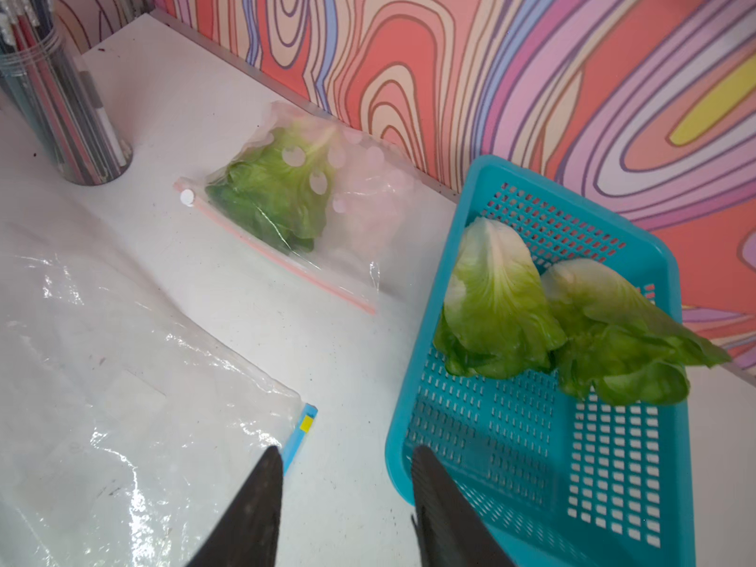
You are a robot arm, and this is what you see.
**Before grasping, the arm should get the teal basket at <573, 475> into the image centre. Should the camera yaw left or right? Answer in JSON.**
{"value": "right"}

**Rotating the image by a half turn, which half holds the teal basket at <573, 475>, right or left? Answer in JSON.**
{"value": "left"}

